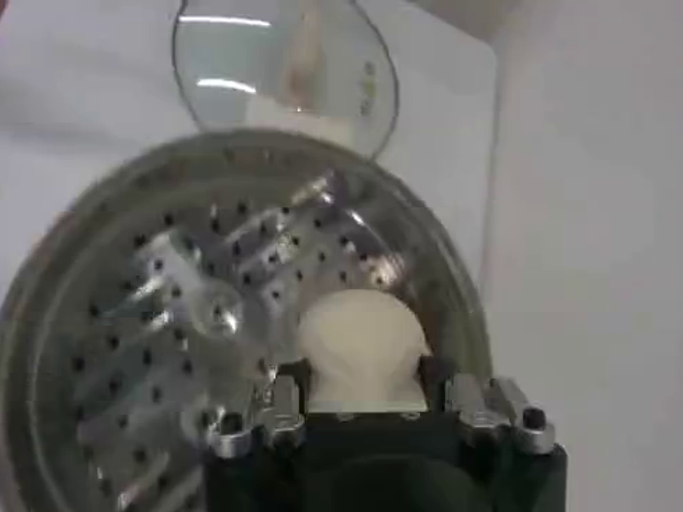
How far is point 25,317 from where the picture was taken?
23.5 centimetres

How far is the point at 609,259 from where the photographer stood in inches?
17.79

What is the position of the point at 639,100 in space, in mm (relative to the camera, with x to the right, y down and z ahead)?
(312, -162, 470)

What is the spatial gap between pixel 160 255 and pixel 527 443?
0.798 feet

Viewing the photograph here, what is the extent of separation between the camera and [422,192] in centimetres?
60.5

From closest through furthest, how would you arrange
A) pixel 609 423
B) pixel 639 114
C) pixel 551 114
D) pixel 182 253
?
pixel 182 253
pixel 609 423
pixel 639 114
pixel 551 114

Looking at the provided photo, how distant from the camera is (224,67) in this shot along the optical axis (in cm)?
53.9

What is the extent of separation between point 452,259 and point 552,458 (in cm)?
21.1

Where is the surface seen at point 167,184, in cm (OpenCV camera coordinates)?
(-10.5, -4.3, 27.4)

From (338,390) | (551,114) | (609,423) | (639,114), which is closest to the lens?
(338,390)

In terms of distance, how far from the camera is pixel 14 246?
41.7 cm

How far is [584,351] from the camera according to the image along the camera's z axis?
44.8 centimetres

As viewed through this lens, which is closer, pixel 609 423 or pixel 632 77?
pixel 609 423

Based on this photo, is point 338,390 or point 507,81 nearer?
point 338,390

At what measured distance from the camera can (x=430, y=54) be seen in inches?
26.04

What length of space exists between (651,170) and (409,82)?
32.8cm

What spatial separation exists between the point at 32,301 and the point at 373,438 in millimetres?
206

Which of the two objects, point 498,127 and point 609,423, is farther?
point 498,127

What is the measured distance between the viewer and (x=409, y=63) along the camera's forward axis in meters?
0.64

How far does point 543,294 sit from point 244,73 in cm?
43.8

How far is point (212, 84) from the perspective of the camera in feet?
1.73

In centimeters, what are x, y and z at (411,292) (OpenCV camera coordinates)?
(5.3, 2.8, 34.5)

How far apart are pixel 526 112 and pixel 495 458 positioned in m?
0.61
